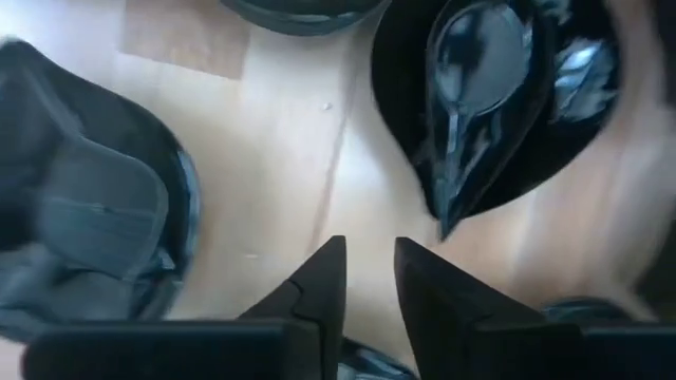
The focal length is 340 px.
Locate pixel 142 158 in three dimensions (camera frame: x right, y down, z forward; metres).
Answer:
(-0.072, -0.011, 0.125)

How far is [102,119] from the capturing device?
4.60 inches

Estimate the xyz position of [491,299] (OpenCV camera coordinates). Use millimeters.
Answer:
(29, 21, 66)

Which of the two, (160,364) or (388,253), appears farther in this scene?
(388,253)

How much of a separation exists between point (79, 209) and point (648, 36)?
0.242m

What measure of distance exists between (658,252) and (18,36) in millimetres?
282

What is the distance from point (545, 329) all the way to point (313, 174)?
0.110 metres

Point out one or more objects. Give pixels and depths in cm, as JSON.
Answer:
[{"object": "teardrop plate", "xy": [513, 134], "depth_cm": 12.2}, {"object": "fluted plate", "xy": [85, 211], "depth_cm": 12.5}]

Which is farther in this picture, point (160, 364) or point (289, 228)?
point (289, 228)

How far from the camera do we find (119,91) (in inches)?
5.18

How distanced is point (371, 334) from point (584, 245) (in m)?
0.105

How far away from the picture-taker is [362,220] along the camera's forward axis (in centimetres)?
14.5

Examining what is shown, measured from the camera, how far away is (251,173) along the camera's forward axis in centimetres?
14.0

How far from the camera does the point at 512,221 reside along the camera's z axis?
0.151 m

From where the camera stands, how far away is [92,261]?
126mm

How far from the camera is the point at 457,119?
11.6 centimetres

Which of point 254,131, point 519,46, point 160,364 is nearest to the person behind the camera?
point 160,364

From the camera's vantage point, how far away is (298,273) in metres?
0.078
